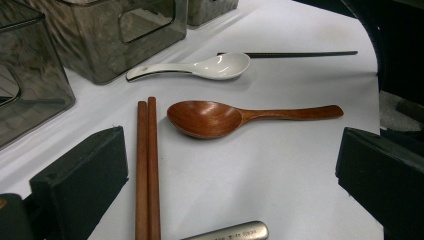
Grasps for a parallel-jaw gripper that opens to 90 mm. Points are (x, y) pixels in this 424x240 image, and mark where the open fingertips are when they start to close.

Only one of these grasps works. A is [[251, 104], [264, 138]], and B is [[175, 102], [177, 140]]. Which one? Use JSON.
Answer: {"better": "A", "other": "off_balance"}

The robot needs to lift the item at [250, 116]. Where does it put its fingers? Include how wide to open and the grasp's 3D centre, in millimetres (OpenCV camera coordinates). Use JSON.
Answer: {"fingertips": [[257, 108], [268, 130]], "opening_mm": 30, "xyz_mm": [50, -1, 213]}

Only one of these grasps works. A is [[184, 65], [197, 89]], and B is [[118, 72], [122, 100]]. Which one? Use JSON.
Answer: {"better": "A", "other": "misses"}

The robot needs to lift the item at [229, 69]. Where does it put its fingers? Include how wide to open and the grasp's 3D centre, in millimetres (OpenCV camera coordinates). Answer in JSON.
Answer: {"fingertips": [[187, 61], [188, 89]], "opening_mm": 53, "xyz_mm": [-27, -51, 244]}

